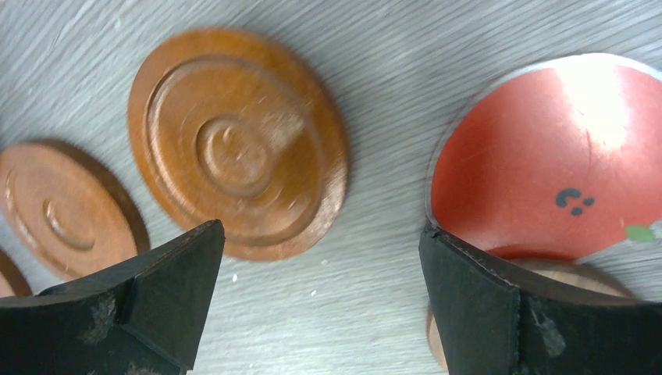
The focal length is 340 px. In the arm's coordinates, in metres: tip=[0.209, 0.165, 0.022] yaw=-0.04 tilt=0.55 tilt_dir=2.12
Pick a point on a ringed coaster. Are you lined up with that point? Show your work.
Ringed coaster: pixel (240, 144)
Going straight down, the gripper lands at: (323, 227)
Gap right in the image ≈ -0.039 m
Gap up in the image ≈ 0.035 m
Image right, in the arm's axes = (cos(yaw), sin(yaw)) = (cos(-0.04), sin(-0.04)) = (0.999, -0.040)
Image up, in the arm's axes = (-sin(yaw), cos(yaw)) = (0.040, 0.999)
Move = gap right * image right + gap up * image up = -0.039 * (0.999, -0.040) + 0.035 * (0.040, 0.999) = (-0.038, 0.037) m
Goal = tip + move = (0.209, 0.165) + (-0.038, 0.037) = (0.171, 0.202) m
Distance to move = sqrt((-0.038)^2 + 0.037^2) = 0.053 m
Lined up (within 0.02 m)? 0.053 >= 0.02, so no
